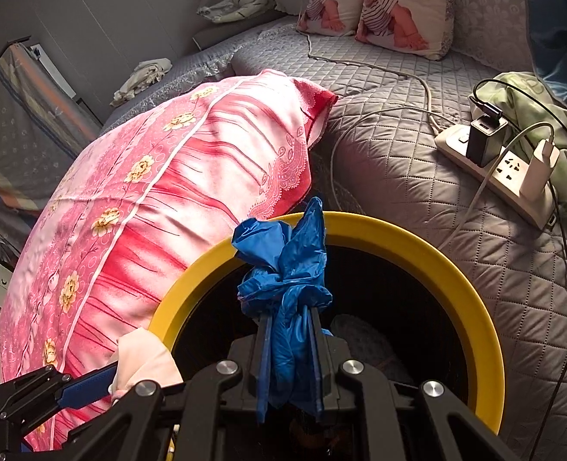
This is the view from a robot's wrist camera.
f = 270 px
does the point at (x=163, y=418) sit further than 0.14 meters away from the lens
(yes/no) No
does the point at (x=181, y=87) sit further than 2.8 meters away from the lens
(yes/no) No
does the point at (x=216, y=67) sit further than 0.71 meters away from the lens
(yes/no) Yes
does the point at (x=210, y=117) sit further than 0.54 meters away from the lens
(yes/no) No
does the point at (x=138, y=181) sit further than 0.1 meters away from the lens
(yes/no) Yes
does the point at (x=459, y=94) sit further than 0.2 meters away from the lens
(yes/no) Yes
